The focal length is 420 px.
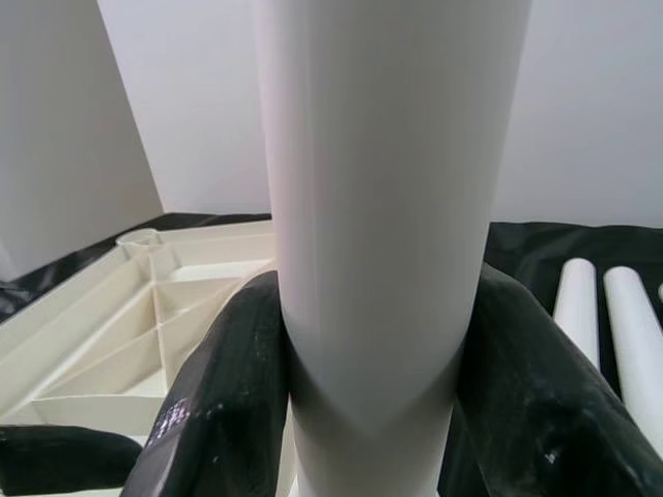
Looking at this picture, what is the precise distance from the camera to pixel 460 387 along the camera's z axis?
2.96 inches

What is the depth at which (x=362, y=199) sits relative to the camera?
5.6 centimetres

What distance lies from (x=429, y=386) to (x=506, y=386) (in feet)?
0.043

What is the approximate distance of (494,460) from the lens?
6.2 cm

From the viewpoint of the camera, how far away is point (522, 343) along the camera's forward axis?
2.38 inches

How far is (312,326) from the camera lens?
0.215ft

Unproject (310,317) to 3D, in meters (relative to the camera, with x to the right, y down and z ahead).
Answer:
(-0.003, 0.011, 0.065)

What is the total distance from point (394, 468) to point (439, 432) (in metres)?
0.011

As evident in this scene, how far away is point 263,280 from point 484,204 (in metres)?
0.040

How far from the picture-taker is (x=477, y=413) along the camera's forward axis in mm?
67

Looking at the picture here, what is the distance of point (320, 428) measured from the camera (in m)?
0.074

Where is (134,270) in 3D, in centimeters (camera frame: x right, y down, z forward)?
(-21.1, 2.9, 44.4)

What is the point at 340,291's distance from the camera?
60mm

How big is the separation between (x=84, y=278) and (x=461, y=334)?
1.312ft

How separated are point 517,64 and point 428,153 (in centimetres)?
1.8

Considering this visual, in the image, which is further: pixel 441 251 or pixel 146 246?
pixel 146 246

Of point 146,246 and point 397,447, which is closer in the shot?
point 397,447

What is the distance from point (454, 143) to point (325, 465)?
0.062 metres

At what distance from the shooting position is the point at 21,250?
2.793 ft

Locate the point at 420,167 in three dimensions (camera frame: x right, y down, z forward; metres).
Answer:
(0.012, -0.010, 0.054)
